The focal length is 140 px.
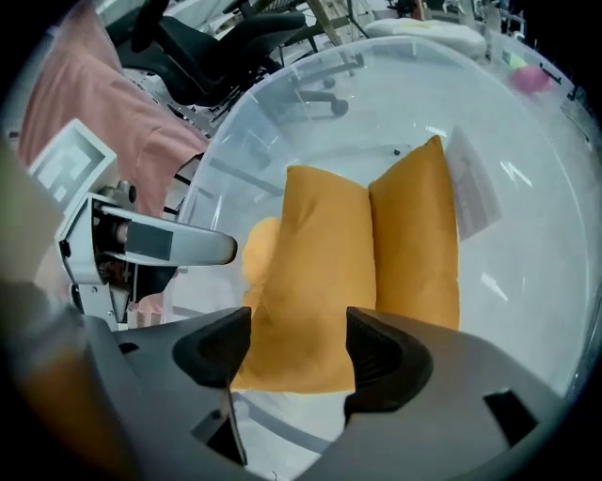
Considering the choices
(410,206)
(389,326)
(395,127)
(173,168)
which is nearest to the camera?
(389,326)

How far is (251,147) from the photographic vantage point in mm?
298

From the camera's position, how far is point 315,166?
44.6 cm

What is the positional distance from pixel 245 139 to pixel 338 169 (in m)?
0.274

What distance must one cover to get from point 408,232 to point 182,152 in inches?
18.08

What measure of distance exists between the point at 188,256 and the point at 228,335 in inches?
2.12

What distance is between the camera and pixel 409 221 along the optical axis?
177 mm

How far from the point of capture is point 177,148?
221 mm

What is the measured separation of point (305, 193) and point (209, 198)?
16.8 cm

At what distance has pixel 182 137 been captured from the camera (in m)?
0.220

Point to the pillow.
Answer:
[315,281]

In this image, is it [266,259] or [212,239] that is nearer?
[212,239]

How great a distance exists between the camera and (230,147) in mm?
248

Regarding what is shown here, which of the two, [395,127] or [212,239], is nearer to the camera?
[212,239]

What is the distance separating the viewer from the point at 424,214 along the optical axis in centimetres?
15.9

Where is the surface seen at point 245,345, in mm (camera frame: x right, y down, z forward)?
(-35, 70, 77)

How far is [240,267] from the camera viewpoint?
0.899 feet

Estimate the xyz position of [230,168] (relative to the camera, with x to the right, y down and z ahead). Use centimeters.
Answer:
(-13.7, -14.4, 25.7)
